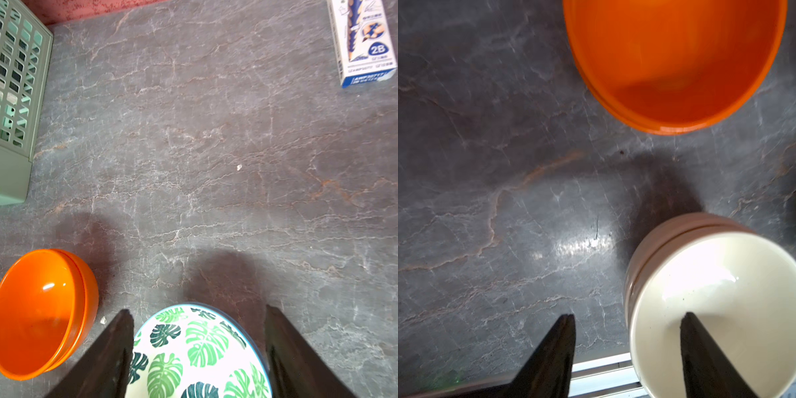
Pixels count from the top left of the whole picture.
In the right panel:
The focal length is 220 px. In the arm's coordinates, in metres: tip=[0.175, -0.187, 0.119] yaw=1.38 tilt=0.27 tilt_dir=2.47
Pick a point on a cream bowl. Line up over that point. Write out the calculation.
Cream bowl: at (721, 303)
Spot straight below the gripper: (611, 227)
Error right in the picture ≈ 0.086 m
Error up in the picture ≈ -0.050 m
Picture right, in the arm's axes = (cos(yaw), sin(yaw)) = (cos(1.38), sin(1.38)) = (0.190, 0.982)
Picture up, in the arm's axes = (-sin(yaw), cos(yaw)) = (-0.982, 0.190)
Move = error right × picture right + error up × picture up = 0.086 × (0.190, 0.982) + (-0.050) × (-0.982, 0.190) = (0.065, 0.075) m
Goal = tip + move = (0.175, -0.187) + (0.065, 0.075) = (0.240, -0.112) m
Length of the move = √(0.065² + 0.075²) = 0.099 m
Already lined up (within 0.02 m)? 0.099 ≥ 0.02, so no
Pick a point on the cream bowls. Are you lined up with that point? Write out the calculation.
Cream bowls: at (724, 283)
Spot straight below the gripper: (611, 227)
Error right in the picture ≈ 0.087 m
Error up in the picture ≈ -0.032 m
Picture right, in the arm's axes = (cos(yaw), sin(yaw)) = (cos(1.38), sin(1.38)) = (0.190, 0.982)
Picture up, in the arm's axes = (-sin(yaw), cos(yaw)) = (-0.982, 0.190)
Move = error right × picture right + error up × picture up = 0.087 × (0.190, 0.982) + (-0.032) × (-0.982, 0.190) = (0.048, 0.079) m
Goal = tip + move = (0.175, -0.187) + (0.048, 0.079) = (0.223, -0.108) m
Length of the move = √(0.048² + 0.079²) = 0.092 m
Lined up (within 0.02 m)? 0.092 ≥ 0.02, so no
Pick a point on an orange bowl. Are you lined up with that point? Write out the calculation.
Orange bowl: at (673, 61)
Spot straight below the gripper: (611, 227)
Error right in the picture ≈ 0.045 m
Error up in the picture ≈ 0.123 m
Picture right, in the arm's axes = (cos(yaw), sin(yaw)) = (cos(1.38), sin(1.38)) = (0.190, 0.982)
Picture up, in the arm's axes = (-sin(yaw), cos(yaw)) = (-0.982, 0.190)
Move = error right × picture right + error up × picture up = 0.045 × (0.190, 0.982) + 0.123 × (-0.982, 0.190) = (-0.112, 0.068) m
Goal = tip + move = (0.175, -0.187) + (-0.112, 0.068) = (0.063, -0.119) m
Length of the move = √((-0.112)² + 0.068²) = 0.131 m
Lined up (within 0.02 m)? 0.131 ≥ 0.02, so no
